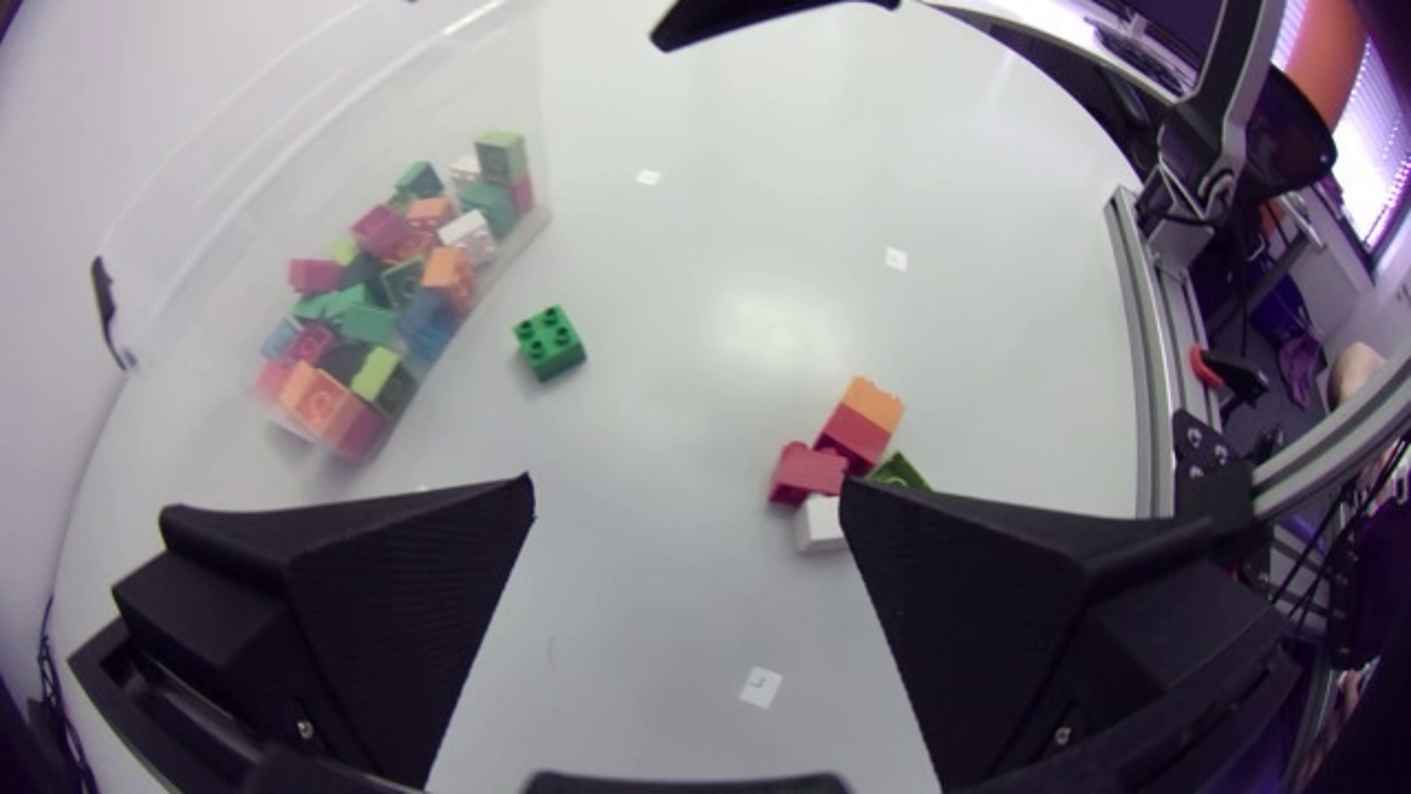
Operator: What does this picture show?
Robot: A black two-fingered gripper is above a pale table with a clear bin of colourful toy bricks and a few loose bricks outside it.
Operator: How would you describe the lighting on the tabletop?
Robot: Bright, with a glare spot
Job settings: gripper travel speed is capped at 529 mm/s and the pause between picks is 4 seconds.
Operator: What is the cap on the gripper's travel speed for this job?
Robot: The gripper's travel speed is capped at 529 mm/s.
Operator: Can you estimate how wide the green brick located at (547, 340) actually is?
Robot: Approximately 3.2 cm
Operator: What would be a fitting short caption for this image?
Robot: Robot gripper sorting toy bricks
